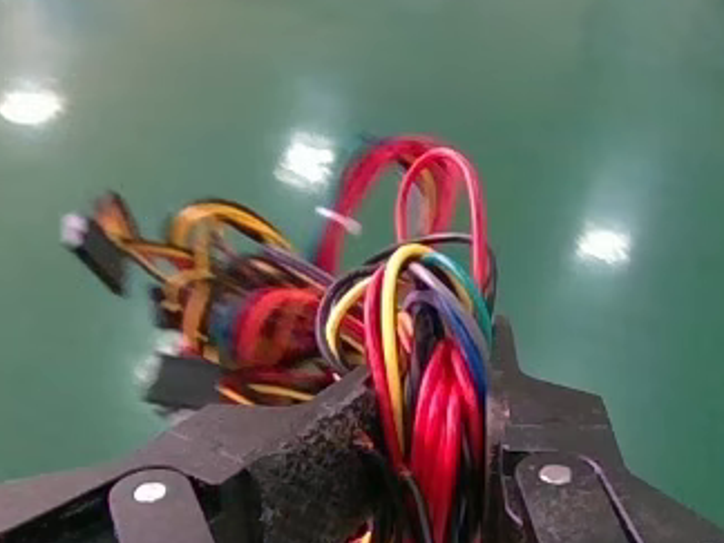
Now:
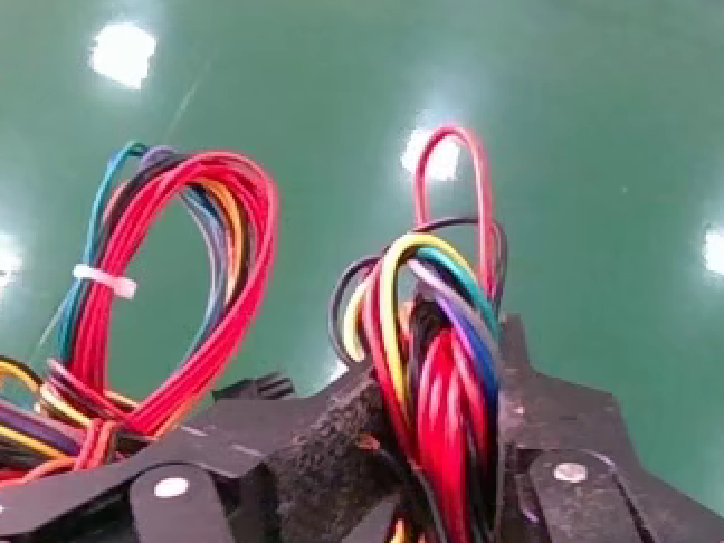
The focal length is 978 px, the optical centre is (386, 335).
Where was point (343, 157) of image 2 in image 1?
[514, 231]
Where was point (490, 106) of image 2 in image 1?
[664, 188]
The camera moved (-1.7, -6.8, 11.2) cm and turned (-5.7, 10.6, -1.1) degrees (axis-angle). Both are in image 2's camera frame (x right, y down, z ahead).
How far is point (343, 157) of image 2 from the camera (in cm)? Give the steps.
Match in image 1: (514, 231)
Lens distortion: small
With the camera's turn undone = (514, 231) rotated by (5.7, -10.6, 1.1) degrees = (336, 133)
Disparity in y = 133 - 157 = -24 px
Pixels from centre = 133 - 335 = -202 px
Depth = (focal length × move down - pixels from centre × move ahead) / disparity = (978 × (-6.8) - (-202) × 11.2) / (-24) = (-6650.4 - (-2262.4)) / (-24) = -4388 / (-24) = 182.8 cm
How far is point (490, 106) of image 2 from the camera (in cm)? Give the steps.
Match in image 1: (664, 188)
Lens distortion: small
With the camera's turn undone = (664, 188) rotated by (5.7, -10.6, 1.1) degrees = (483, 97)
Disparity in y = 97 - 106 = -9 px, too small to triangulate
Depth ≈ 206.6 cm
